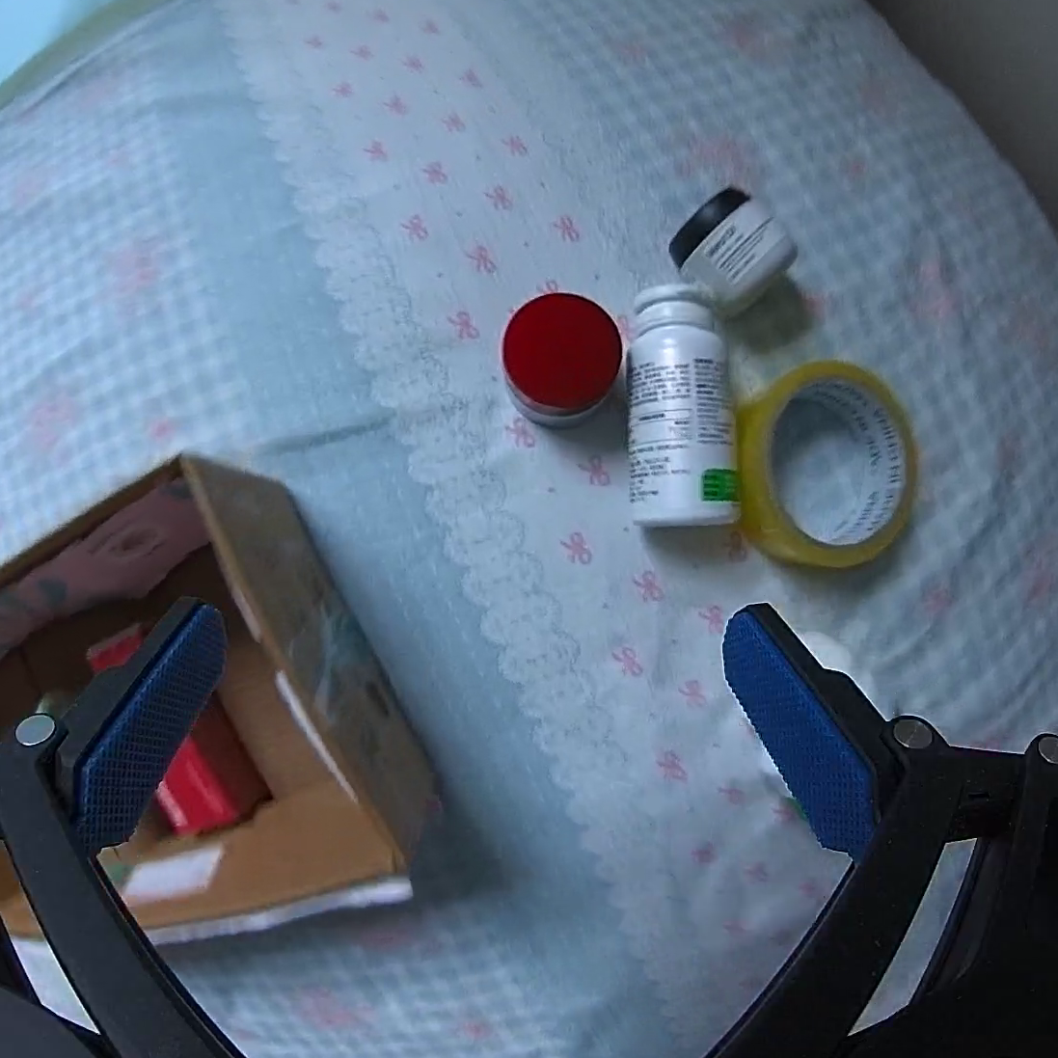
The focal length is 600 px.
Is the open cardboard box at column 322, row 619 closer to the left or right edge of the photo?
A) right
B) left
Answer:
B) left
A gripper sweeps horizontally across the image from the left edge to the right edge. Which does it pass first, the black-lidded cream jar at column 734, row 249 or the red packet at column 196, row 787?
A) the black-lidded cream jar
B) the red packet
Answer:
B) the red packet
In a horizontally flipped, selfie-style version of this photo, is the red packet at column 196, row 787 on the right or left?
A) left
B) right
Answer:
B) right
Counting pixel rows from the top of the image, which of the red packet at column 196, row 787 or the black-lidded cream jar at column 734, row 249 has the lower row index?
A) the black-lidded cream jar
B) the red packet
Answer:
A) the black-lidded cream jar
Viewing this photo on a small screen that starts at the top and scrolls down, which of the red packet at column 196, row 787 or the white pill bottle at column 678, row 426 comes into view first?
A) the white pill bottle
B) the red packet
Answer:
A) the white pill bottle
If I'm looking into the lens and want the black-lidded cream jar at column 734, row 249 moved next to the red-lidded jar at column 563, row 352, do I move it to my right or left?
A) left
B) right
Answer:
B) right
